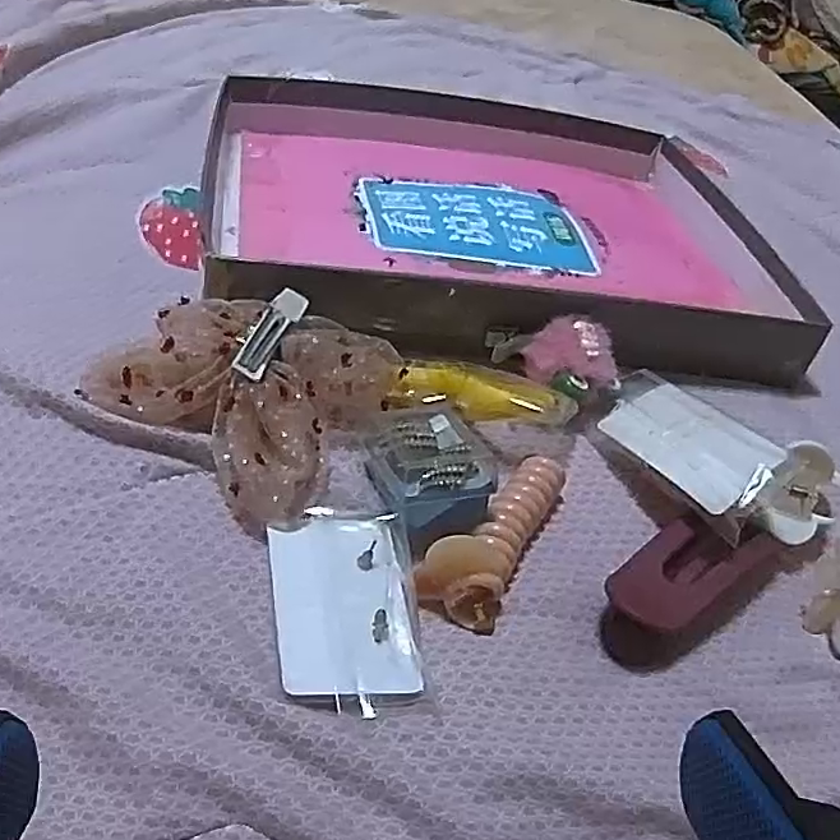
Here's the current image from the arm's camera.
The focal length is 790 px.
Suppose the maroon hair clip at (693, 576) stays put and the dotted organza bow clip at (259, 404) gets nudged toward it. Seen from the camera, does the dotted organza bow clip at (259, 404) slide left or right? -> right
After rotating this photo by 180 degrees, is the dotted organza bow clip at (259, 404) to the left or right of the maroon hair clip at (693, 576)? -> right
